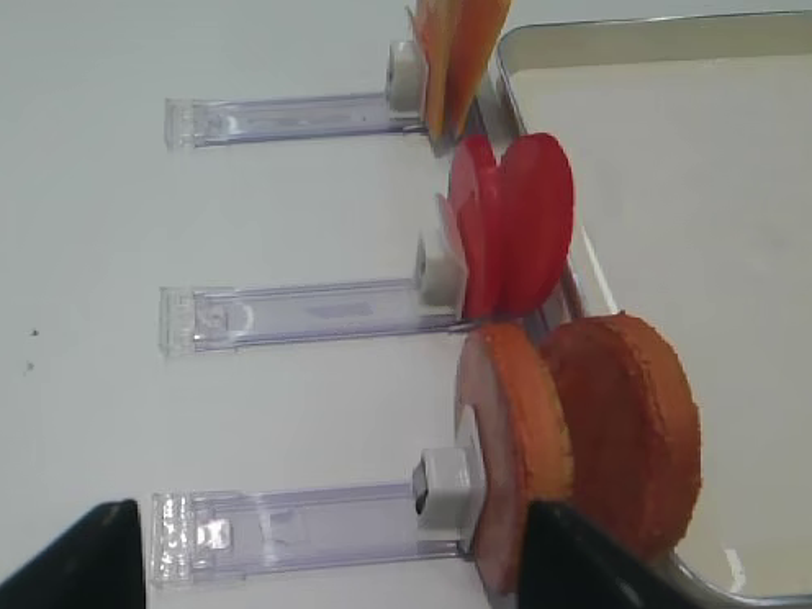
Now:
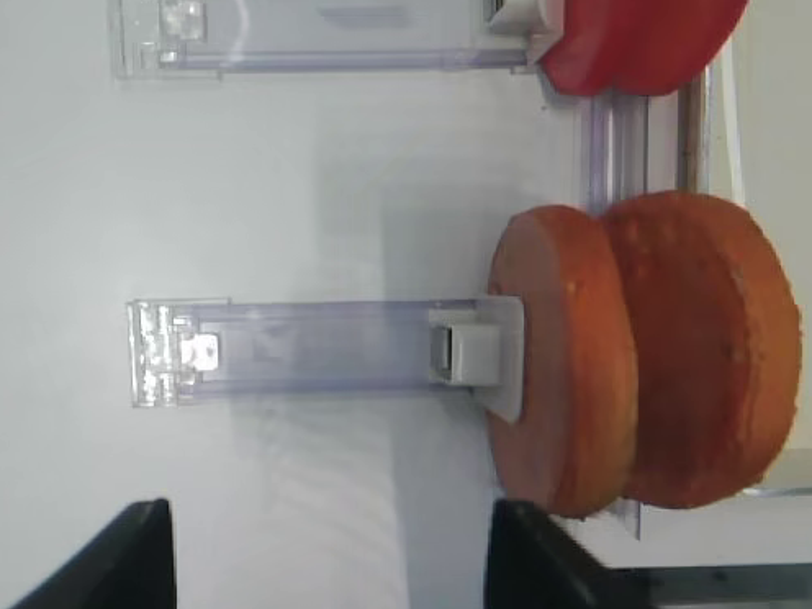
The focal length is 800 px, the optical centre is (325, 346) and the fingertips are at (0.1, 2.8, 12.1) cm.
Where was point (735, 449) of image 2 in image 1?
[660, 440]
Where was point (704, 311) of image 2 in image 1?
[603, 363]
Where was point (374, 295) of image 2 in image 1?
[362, 482]
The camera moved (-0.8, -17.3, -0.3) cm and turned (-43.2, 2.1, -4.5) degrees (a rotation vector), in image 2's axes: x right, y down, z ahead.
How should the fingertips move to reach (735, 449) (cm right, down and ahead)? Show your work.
In image 1: (660, 440)
Lens distortion: small
With the camera's turn undone = (660, 440) rotated by (43.2, -2.1, 4.5) degrees = (711, -206)
Shift in y = -206 - 449 = -655 px
Pixels from centre = -206 - 346 = -552 px
Depth = (focal length * move down - pixels from centre * move ahead) / shift = (800 * (-17.3) - (-552) * (-0.3)) / (-655) = (-13840 - 165.6) / (-655) = -14005.6 / (-655) = 21.4 cm
Right of the camera ≈ 10.8 cm
Down from the camera ≈ 2.7 cm
Offset = (right, down, depth) - fingertips = (10.8, 2.7, 21.4) - (0.1, 2.8, 12.1) = (10.7, -0.1, 9.3) cm
Is that point where the fingertips would close? no
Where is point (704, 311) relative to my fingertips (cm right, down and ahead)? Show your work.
In image 1: (603, 363)
Lens distortion: small
With the camera's turn undone = (603, 363) rotated by (43.2, -2.1, 4.5) degrees = (680, -334)
Shift in y = -334 - 311 = -645 px
Pixels from centre = -334 - 346 = -680 px
Depth = (focal length * move down - pixels from centre * move ahead) / shift = (800 * (-17.3) - (-680) * (-0.3)) / (-645) = (-13840 - 204) / (-645) = -14044 / (-645) = 21.8 cm
Right of the camera = (x - centre x) * depth / focal length = (704 - 325) * 21.8 / 800 = 10.3 cm
Down from the camera = (y - centre y) * depth / focal length = (311 - 346) * 21.8 / 800 = -1.0 cm
Offset = (right, down, depth) - fingertips = (10.3, -1.0, 21.8) - (0.1, 2.8, 12.1) = (10.2, -3.8, 9.7) cm
Is that point where the fingertips would close? no
